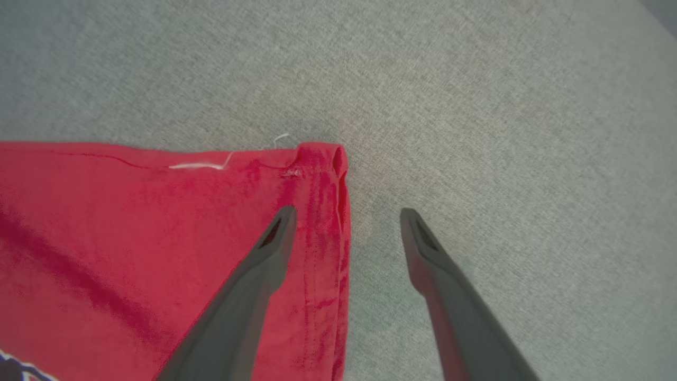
Prompt: Quick check: how far is point (146, 19) from point (80, 85)? Give it in millimeters. A rough figure will do.
Response: 49 millimeters

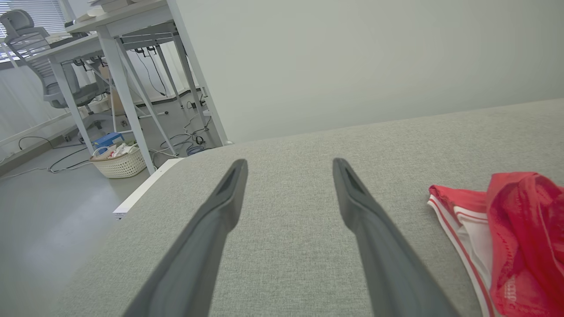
Prompt: Quick check: how far is the basket at (119, 162) from point (57, 152)? Give it in millimeters. A rough figure will do.
Response: 1912 millimeters

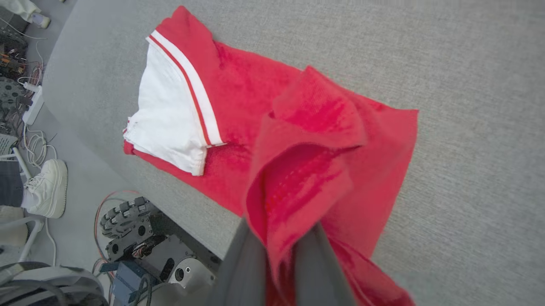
Prompt: Quick check: how far is point (189, 12) from the red cloth at (239, 85)? Give it in millimeters. A rough figure will do.
Response: 131 millimeters

